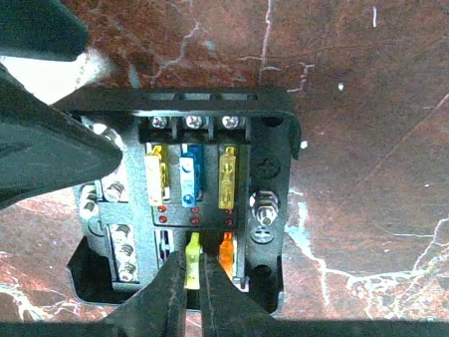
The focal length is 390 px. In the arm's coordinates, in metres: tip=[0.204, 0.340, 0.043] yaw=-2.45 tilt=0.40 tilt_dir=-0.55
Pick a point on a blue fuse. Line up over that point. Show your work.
Blue fuse: at (190, 163)
Where the gripper would land: (194, 217)
Error right in the picture ≈ 0.004 m
Error up in the picture ≈ 0.038 m
Picture right, in the arm's axes = (cos(yaw), sin(yaw)) = (cos(-2.45), sin(-2.45)) = (-0.770, -0.638)
Picture up, in the arm's axes = (-sin(yaw), cos(yaw)) = (0.638, -0.770)
Move = error right × picture right + error up × picture up = 0.004 × (-0.770, -0.638) + 0.038 × (0.638, -0.770) = (0.021, -0.032) m
Target = tip + move = (0.204, 0.340) + (0.021, -0.032) = (0.225, 0.308) m
Distance to move = √(0.021² + (-0.032)²) = 0.038 m
Already lined up (within 0.02 m)? 0.038 ≥ 0.02, so no
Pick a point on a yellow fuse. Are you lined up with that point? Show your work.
Yellow fuse: at (228, 159)
Where the gripper would land: (194, 217)
Error right in the picture ≈ 0.017 m
Error up in the picture ≈ 0.041 m
Picture right, in the arm's axes = (cos(yaw), sin(yaw)) = (cos(-2.45), sin(-2.45)) = (-0.770, -0.638)
Picture up, in the arm's axes = (-sin(yaw), cos(yaw)) = (0.638, -0.770)
Move = error right × picture right + error up × picture up = 0.017 × (-0.770, -0.638) + 0.041 × (0.638, -0.770) = (0.013, -0.042) m
Target = tip + move = (0.204, 0.340) + (0.013, -0.042) = (0.217, 0.298) m
Distance to move = √(0.013² + (-0.042)²) = 0.044 m
Lined up (within 0.02 m)? 0.044 ≥ 0.02, so no
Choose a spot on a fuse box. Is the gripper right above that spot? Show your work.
Fuse box: at (197, 187)
Where the gripper would land: (194, 217)
Error right in the picture ≈ 0.007 m
Error up in the picture ≈ 0.028 m
Picture right, in the arm's axes = (cos(yaw), sin(yaw)) = (cos(-2.45), sin(-2.45)) = (-0.770, -0.638)
Picture up, in the arm's axes = (-sin(yaw), cos(yaw)) = (0.638, -0.770)
Move = error right × picture right + error up × picture up = 0.007 × (-0.770, -0.638) + 0.028 × (0.638, -0.770) = (0.012, -0.026) m
Target = tip + move = (0.204, 0.340) + (0.012, -0.026) = (0.216, 0.314) m
Distance to move = √(0.012² + (-0.026)²) = 0.029 m
Lined up (within 0.02 m)? 0.029 ≥ 0.02, so no
